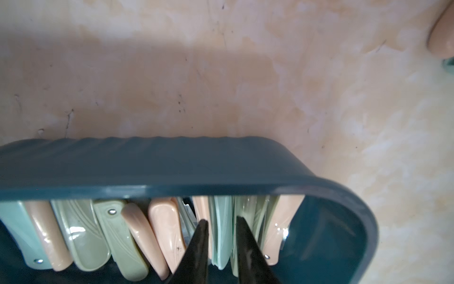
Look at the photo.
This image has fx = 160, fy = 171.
**How far apart are the jaw tips and the mint fruit knife at x=222, y=241, in mm?**
~35 mm

